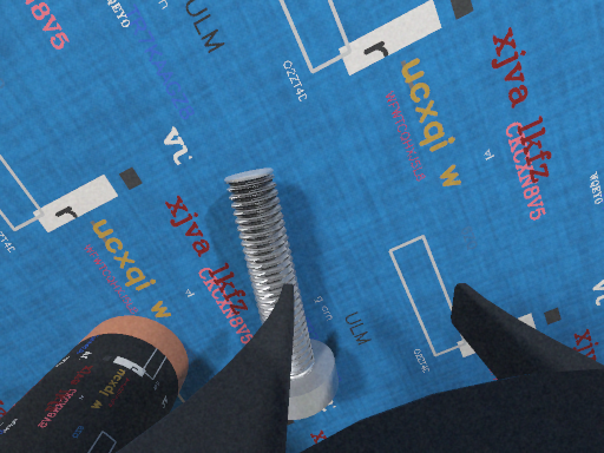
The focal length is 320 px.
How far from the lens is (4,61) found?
0.420 ft

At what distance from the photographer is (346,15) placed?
4.90 inches

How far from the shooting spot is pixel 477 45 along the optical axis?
0.128 meters

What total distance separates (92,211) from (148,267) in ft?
0.116

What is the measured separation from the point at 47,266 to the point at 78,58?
0.097m

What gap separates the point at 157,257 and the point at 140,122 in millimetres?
62

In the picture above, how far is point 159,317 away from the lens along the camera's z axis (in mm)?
163

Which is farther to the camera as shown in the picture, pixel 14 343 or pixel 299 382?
pixel 14 343

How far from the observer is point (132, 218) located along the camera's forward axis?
0.484ft

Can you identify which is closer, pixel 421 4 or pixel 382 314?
pixel 421 4

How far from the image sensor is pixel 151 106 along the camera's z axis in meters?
0.133

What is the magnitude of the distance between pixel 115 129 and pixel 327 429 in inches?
7.60

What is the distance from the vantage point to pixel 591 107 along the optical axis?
135mm

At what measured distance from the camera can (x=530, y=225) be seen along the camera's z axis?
150 millimetres

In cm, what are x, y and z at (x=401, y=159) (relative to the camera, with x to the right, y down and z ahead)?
(4.4, -3.0, 14.1)

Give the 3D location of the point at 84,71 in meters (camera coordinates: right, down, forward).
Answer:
(-0.089, -0.063, 0.129)

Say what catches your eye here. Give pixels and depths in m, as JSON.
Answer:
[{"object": "bolt", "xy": [269, 280], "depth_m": 0.127}]

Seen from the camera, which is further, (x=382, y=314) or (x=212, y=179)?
(x=382, y=314)
